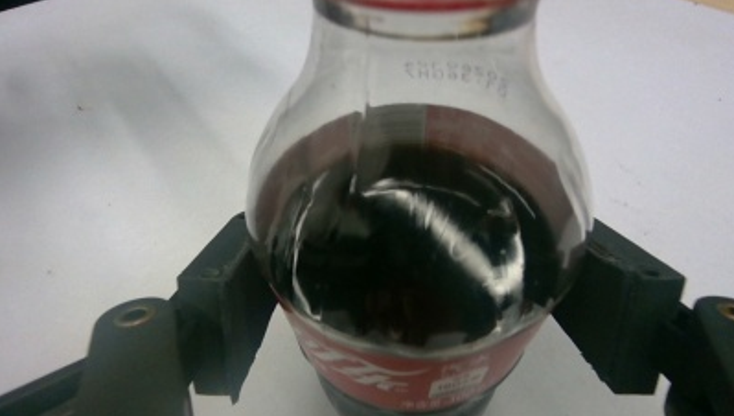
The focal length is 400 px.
Question: Give me the range from the camera to point <642, 405>. In cm, please.
Answer: 13.9 cm

Question: Give me the range from the camera to point <326, 356>. In cm, please.
Answer: 7.0 cm

Question: Give me the range from the camera to point <234, 72>. In cm, please.
Answer: 28.3 cm

Question: Give me the range from the camera to point <561, 343>. In cm, please.
Answer: 15.4 cm

Question: Give me the range from the camera to point <440, 398>. In cm, please.
Answer: 7.4 cm

